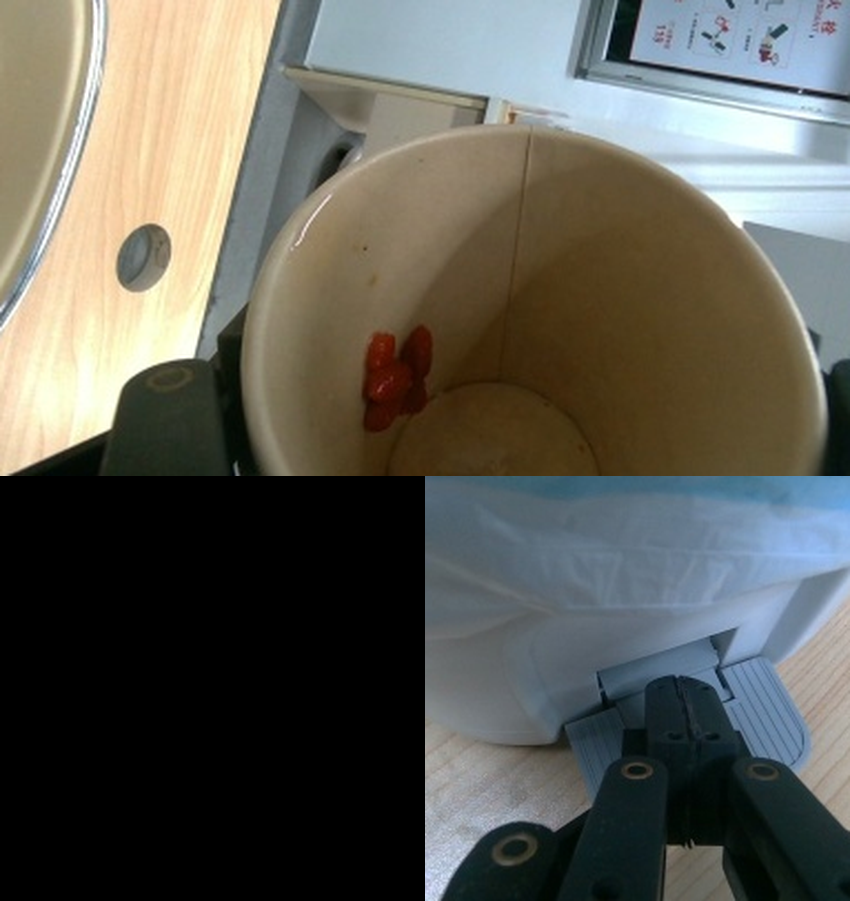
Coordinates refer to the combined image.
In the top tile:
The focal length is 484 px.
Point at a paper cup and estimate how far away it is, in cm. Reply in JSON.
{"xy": [538, 316], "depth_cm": 13.1}
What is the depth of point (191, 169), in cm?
36.8
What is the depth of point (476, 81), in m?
1.467
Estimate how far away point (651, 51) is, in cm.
138.5
